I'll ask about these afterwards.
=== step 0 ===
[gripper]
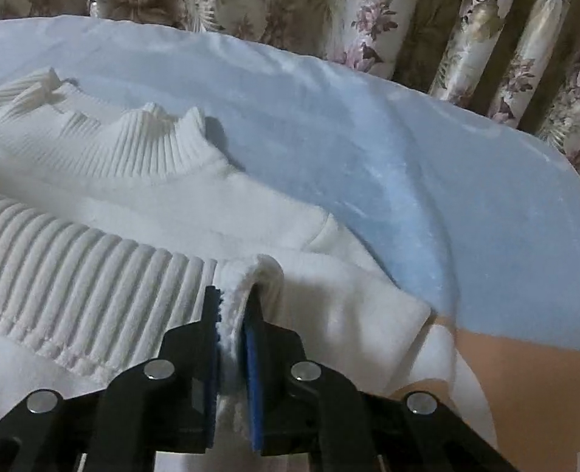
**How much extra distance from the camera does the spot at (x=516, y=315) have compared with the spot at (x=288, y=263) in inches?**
The spot at (x=516, y=315) sits 1.1 in further back.

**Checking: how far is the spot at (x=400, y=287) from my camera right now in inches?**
7.0 in, roughly.

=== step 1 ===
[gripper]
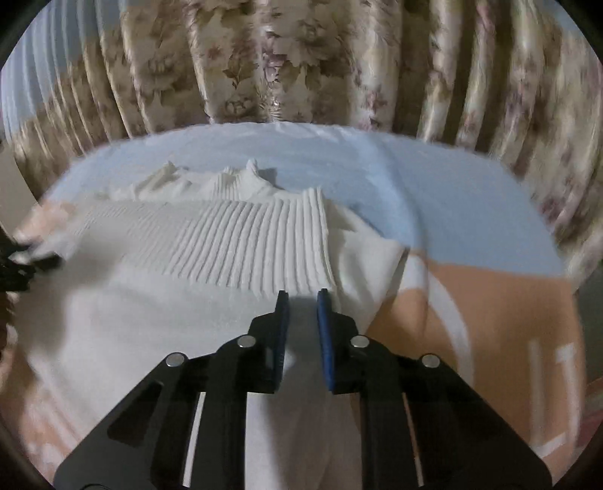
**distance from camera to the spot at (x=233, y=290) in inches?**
About 5.2 in.

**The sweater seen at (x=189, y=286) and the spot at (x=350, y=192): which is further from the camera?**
My answer is the spot at (x=350, y=192).

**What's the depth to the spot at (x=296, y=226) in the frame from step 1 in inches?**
That's 6.3 in.

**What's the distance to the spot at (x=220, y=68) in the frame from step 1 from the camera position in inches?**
Looks like 17.9 in.

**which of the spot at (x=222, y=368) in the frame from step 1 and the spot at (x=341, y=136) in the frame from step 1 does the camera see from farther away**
That's the spot at (x=341, y=136) in the frame from step 1.

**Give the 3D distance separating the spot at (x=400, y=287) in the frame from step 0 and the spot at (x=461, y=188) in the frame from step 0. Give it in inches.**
~4.0 in

